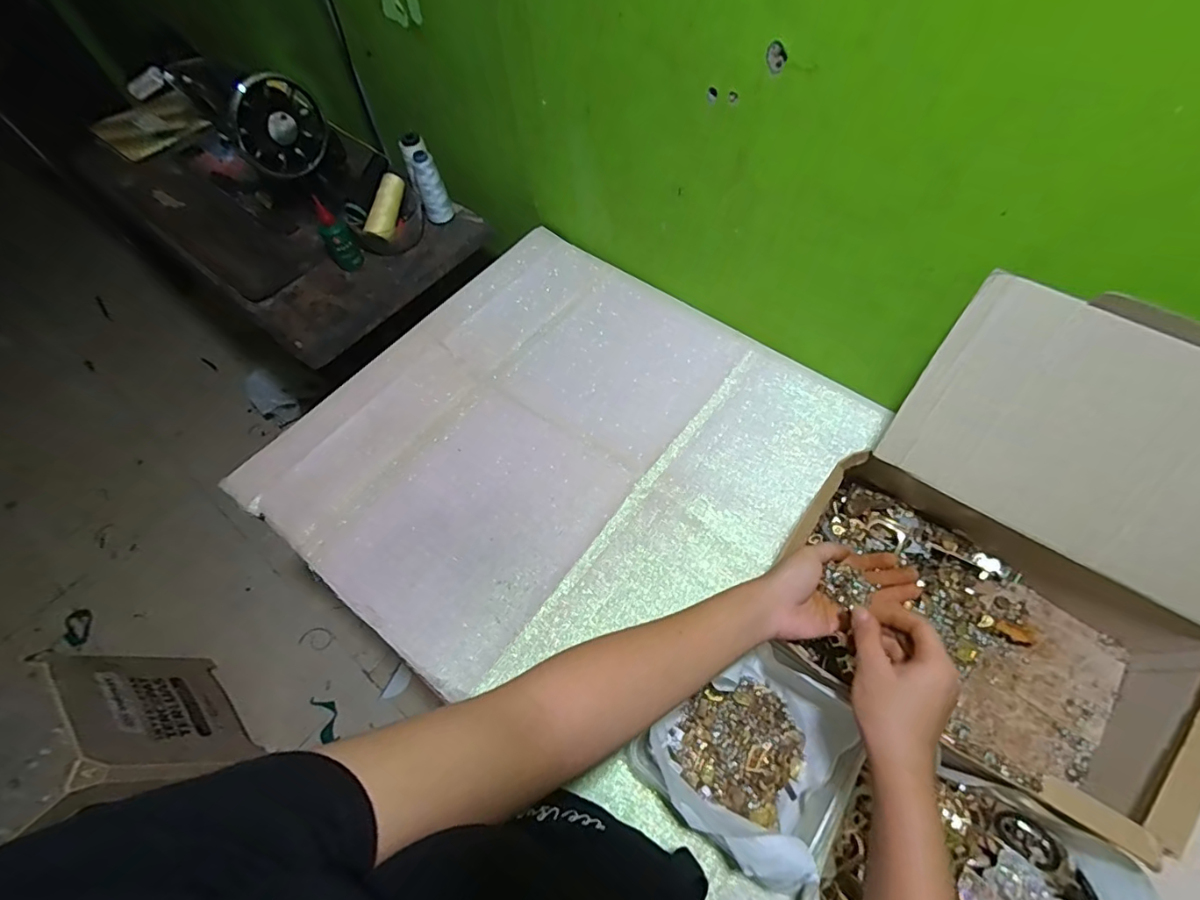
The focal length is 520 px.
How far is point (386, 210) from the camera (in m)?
0.827
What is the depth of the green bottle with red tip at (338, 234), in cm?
81.1
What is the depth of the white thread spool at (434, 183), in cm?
86.6
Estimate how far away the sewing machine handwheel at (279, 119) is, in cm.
77.4
